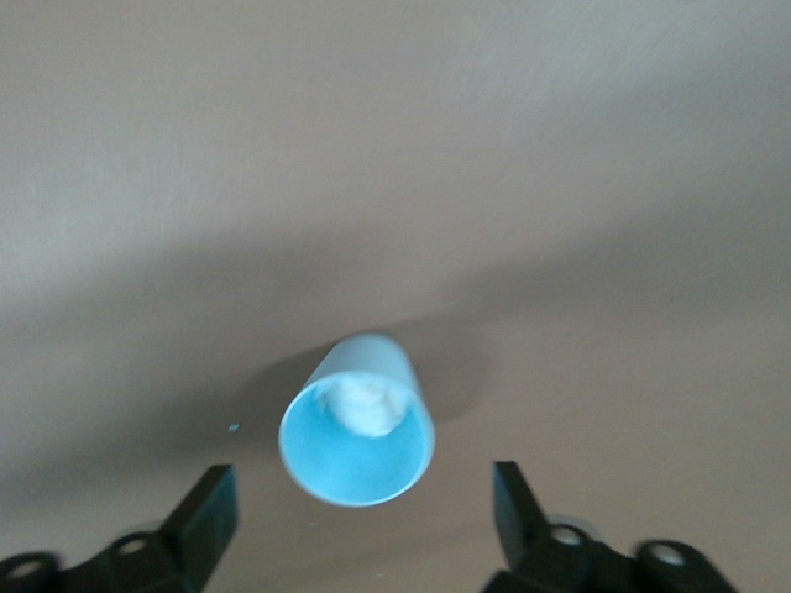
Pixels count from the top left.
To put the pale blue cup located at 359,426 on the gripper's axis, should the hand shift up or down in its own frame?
down
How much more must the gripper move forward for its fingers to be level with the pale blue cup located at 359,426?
12.8 cm
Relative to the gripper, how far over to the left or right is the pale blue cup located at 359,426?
1.2 cm to the left
